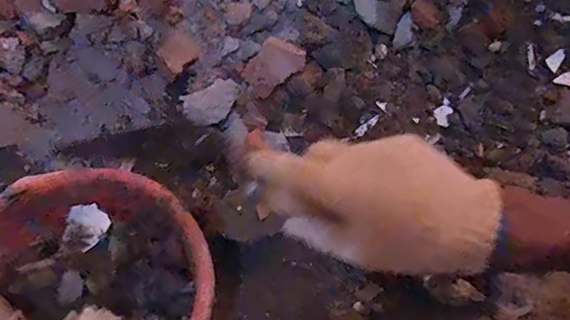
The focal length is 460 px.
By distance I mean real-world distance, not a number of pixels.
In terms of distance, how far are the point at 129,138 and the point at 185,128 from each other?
74mm

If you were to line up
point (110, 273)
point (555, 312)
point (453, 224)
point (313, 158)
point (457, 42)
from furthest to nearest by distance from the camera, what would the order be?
point (457, 42) > point (555, 312) > point (110, 273) > point (313, 158) > point (453, 224)

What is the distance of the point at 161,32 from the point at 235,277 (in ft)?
1.028

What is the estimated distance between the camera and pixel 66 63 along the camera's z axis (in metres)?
0.554

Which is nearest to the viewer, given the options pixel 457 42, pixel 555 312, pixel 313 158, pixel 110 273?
pixel 313 158

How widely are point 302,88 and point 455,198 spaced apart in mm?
317

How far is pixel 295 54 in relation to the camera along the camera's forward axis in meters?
0.572

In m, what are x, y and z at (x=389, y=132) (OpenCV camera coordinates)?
(0.128, -0.034, 0.567)

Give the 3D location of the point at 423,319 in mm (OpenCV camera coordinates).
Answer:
(160, 184, 533)

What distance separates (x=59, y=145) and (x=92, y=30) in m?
0.151

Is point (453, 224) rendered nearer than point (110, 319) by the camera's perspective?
Yes

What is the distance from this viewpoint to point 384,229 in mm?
319

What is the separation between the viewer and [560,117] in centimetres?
58.8

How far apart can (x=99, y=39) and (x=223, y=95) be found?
0.160 m

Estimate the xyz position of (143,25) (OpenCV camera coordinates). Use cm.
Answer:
(-17.0, -16.2, 55.7)

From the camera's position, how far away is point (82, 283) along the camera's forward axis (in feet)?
1.235

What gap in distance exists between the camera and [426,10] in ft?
1.954

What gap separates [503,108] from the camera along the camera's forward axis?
1.949 feet

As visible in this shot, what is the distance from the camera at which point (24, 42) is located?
1.719ft

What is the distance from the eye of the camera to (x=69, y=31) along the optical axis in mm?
539

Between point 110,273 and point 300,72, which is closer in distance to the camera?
point 110,273

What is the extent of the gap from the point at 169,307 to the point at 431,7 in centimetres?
47.3

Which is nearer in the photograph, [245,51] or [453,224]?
[453,224]
